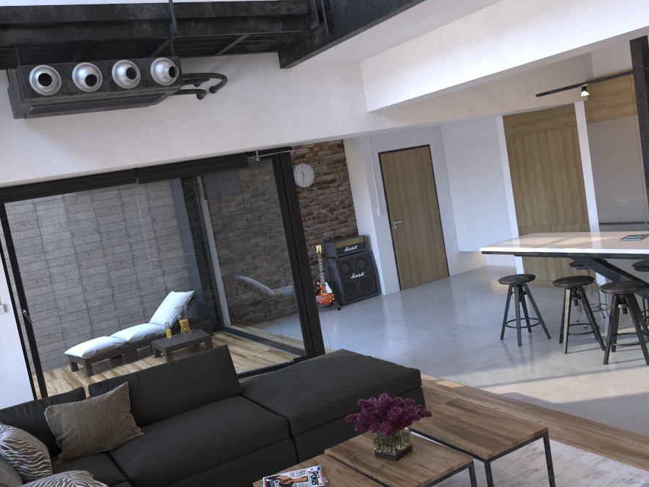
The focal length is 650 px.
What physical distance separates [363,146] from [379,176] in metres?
0.50

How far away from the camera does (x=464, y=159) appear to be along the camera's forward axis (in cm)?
1009

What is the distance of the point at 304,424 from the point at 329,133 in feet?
8.99

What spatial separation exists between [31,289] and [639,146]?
6239 millimetres

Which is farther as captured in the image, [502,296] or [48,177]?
[502,296]

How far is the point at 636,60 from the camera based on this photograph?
539cm

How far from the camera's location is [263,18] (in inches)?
184

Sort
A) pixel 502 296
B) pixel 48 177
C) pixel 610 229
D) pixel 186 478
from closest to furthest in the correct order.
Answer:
pixel 186 478, pixel 48 177, pixel 610 229, pixel 502 296

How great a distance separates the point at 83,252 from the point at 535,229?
5569 mm

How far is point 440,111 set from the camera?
636 centimetres

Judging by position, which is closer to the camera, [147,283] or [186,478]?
[186,478]

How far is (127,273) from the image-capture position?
5.84m

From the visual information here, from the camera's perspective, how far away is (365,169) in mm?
9700

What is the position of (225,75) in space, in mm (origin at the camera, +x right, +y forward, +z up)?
(-791, 5246, 1345)

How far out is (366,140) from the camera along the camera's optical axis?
31.8 feet

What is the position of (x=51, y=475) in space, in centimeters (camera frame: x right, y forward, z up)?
(-135, 319, -115)

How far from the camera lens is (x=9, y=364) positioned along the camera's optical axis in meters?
4.80

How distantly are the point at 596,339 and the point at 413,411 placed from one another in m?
3.74

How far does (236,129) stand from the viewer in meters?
5.30

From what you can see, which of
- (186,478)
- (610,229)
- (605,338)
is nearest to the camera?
(186,478)

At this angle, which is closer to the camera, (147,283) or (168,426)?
(168,426)

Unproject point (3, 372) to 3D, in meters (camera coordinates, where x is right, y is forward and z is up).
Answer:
(-2.37, 4.79, -0.95)

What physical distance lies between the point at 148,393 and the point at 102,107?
2.01 m
